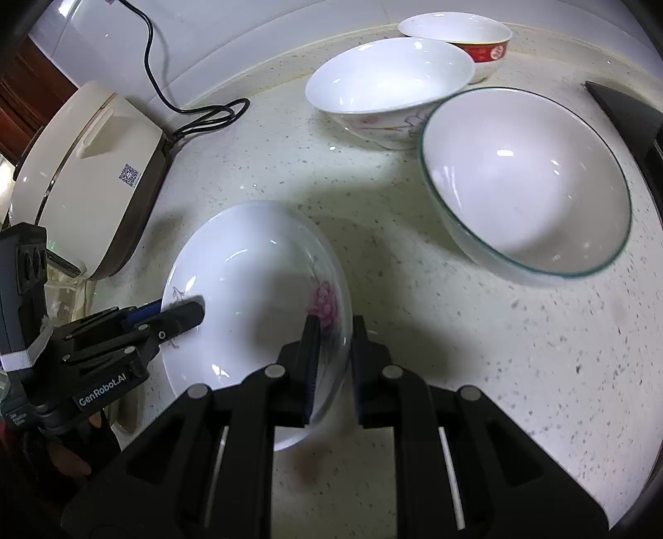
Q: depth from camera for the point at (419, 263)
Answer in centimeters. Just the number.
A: 13.0
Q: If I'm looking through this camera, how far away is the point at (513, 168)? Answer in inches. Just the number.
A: 4.8
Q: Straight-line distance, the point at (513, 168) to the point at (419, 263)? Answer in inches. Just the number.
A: 3.6
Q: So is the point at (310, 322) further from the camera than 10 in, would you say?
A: No
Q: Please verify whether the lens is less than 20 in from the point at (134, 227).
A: Yes
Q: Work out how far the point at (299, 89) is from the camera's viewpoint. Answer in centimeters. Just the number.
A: 24.2
